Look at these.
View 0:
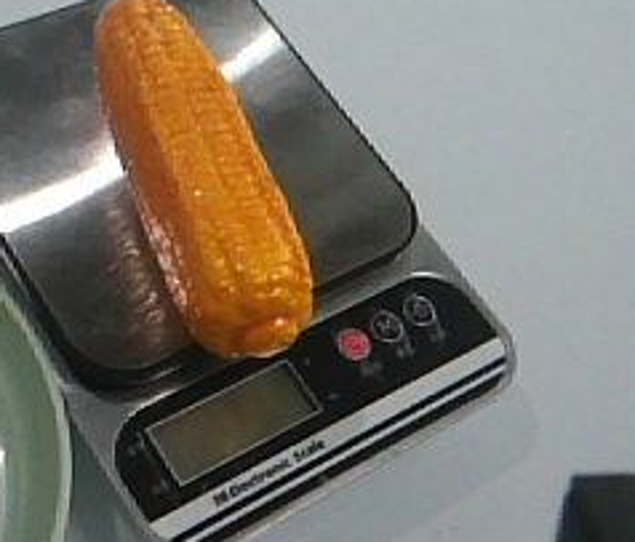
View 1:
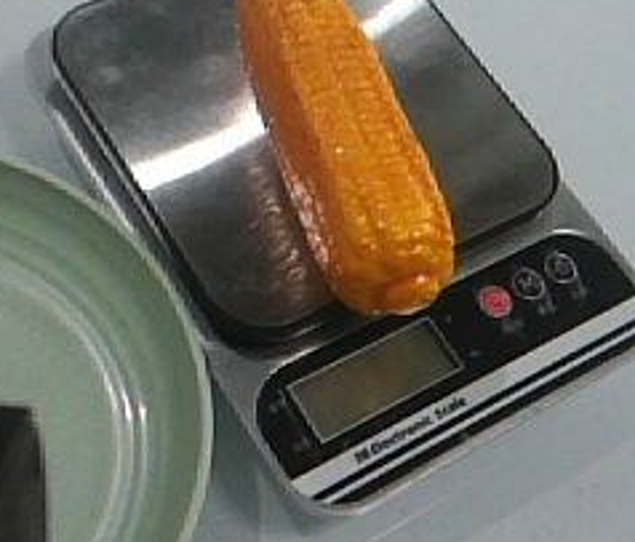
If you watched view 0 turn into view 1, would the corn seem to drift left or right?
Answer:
Right.
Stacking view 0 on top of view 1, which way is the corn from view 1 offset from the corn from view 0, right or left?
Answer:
Right.
